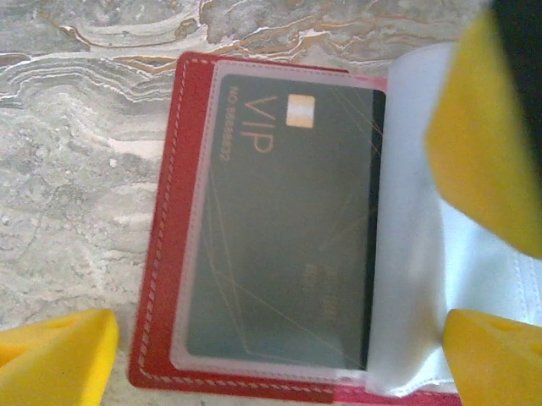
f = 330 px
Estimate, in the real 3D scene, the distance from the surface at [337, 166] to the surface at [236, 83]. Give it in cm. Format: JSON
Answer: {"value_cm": 4.6}
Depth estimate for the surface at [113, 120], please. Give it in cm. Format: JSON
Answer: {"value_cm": 11.3}
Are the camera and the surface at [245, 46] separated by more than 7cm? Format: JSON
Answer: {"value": true}
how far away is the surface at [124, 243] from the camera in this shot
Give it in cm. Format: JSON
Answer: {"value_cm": 10.4}
